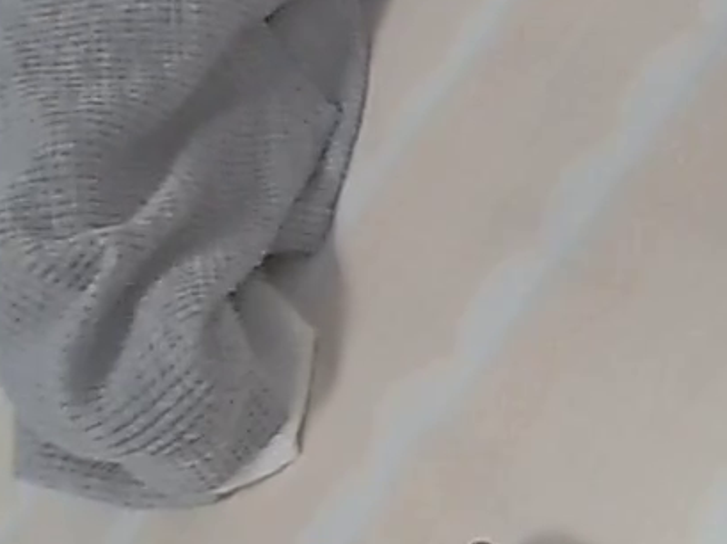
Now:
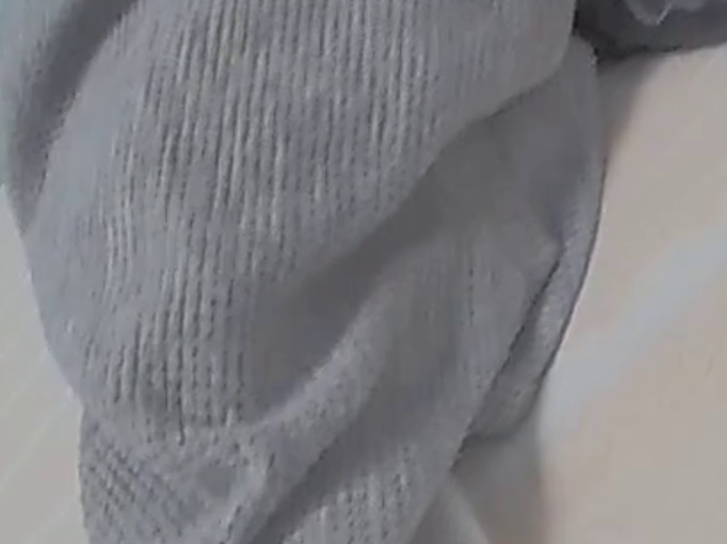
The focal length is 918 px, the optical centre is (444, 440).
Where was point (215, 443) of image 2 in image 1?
[78, 244]
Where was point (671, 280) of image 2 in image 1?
[418, 106]
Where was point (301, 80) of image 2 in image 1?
[115, 2]
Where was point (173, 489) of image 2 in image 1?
[51, 291]
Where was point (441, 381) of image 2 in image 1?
[247, 198]
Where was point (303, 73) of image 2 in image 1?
out of view
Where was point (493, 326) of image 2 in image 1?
[286, 162]
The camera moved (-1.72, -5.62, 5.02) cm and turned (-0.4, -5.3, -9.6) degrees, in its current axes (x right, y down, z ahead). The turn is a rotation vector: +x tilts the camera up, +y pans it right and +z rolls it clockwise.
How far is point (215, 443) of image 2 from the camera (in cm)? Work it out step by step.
In image 1: (78, 244)
Lens distortion: too large to triangulate
Depth by eye ≈ 14.9 cm
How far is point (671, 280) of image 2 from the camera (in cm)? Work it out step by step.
In image 1: (418, 106)
Lens distortion: too large to triangulate
Depth by eye ≈ 18.7 cm
